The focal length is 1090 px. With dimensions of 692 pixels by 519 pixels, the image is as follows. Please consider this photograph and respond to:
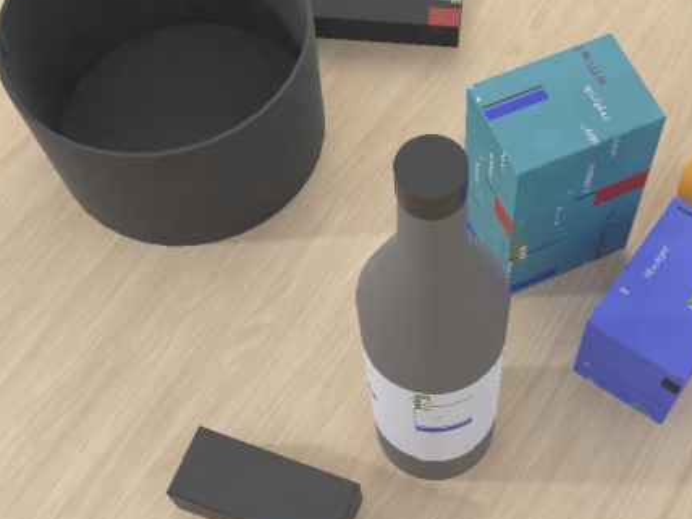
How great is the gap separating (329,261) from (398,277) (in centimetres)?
27.0

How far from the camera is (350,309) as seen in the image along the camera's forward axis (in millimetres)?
740

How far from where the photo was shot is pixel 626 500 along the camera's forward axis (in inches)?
26.09

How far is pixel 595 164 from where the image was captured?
0.625m

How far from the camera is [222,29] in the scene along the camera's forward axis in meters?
0.856

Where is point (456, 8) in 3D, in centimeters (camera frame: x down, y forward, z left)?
(-18.6, 82.4, -8.3)

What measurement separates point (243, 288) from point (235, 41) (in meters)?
0.208

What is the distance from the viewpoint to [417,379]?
532 mm

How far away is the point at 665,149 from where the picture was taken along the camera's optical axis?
2.563 feet

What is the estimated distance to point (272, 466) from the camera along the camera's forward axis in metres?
0.655

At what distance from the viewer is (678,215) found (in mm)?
669

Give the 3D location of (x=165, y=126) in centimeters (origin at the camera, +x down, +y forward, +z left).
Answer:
(-9.5, 81.7, 13.0)

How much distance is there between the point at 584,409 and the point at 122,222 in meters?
0.333

